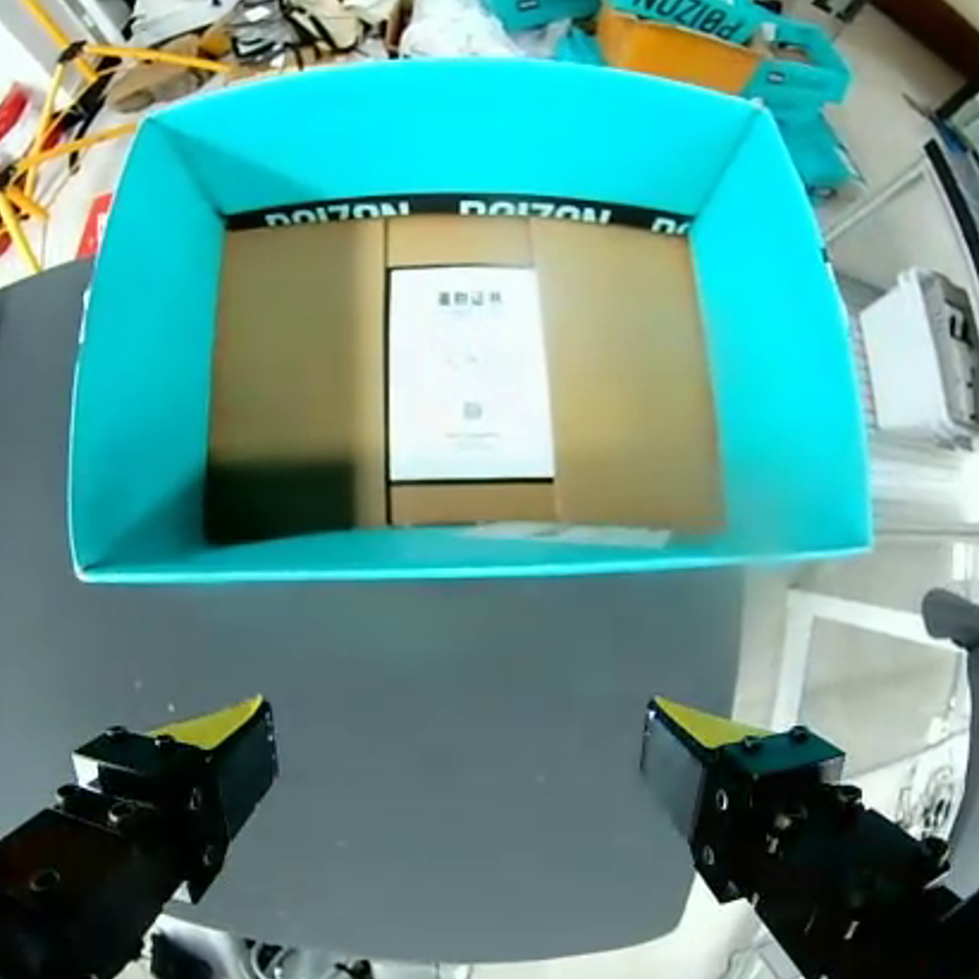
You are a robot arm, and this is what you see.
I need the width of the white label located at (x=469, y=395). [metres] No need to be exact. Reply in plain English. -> Best guess: 0.11 meters.
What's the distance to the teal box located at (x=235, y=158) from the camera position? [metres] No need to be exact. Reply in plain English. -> It's 0.25 meters away.
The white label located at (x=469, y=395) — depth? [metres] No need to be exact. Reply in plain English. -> I'd estimate 0.35 meters.
